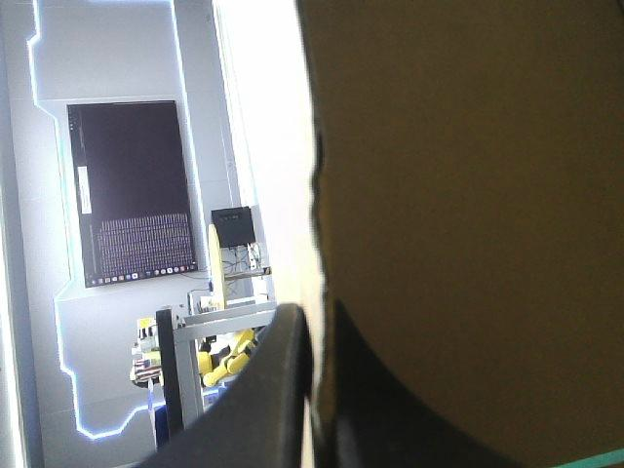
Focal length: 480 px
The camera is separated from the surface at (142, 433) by 3.61 metres.
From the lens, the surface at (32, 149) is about 3.61 metres away.
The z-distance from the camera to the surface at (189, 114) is 3.91 metres.
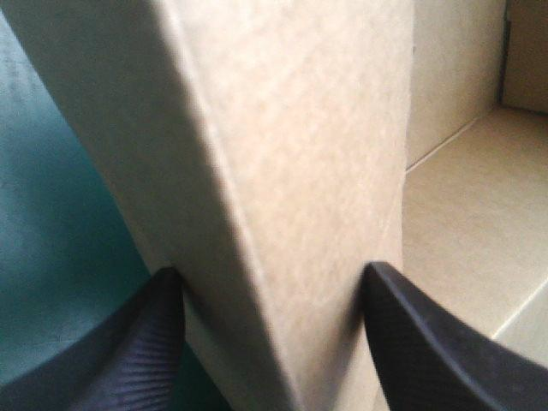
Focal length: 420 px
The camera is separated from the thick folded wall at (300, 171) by 0.08 metres.
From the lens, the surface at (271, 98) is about 0.06 metres away.
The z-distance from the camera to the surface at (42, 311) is 0.21 metres.
